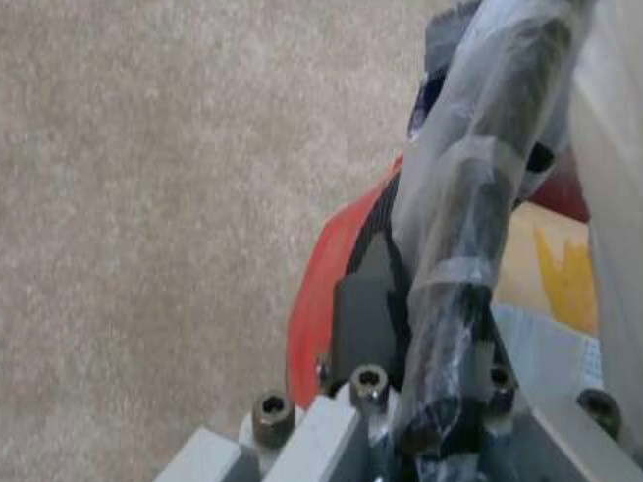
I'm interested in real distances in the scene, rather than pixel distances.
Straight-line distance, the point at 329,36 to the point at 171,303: 0.381 m.
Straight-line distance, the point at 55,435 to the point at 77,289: 0.095 m.
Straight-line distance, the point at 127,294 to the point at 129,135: 0.134 m.
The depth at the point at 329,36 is 0.690 m.
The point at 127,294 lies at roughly 0.446 m from the camera.
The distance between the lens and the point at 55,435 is 0.383 m.
